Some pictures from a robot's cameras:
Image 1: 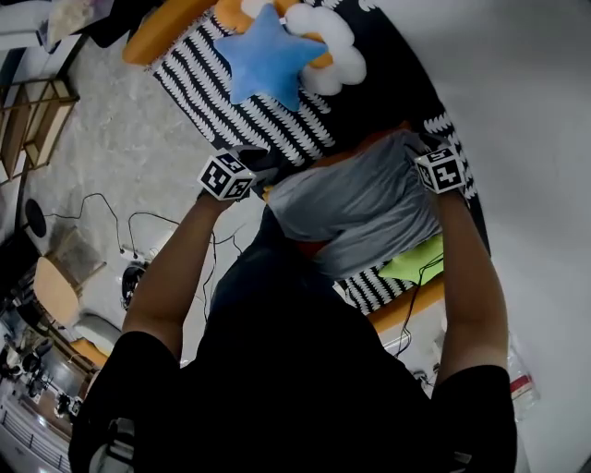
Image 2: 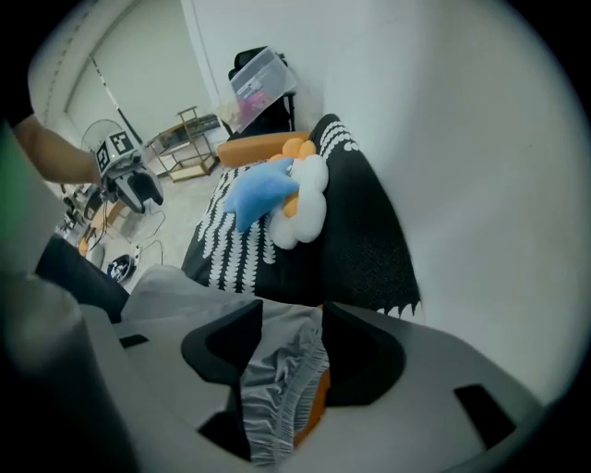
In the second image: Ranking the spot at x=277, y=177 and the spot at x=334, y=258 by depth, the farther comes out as the spot at x=277, y=177.
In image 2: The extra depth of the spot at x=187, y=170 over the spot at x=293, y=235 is 963 millimeters.
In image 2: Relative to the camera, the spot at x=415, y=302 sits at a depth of 126 millimeters.
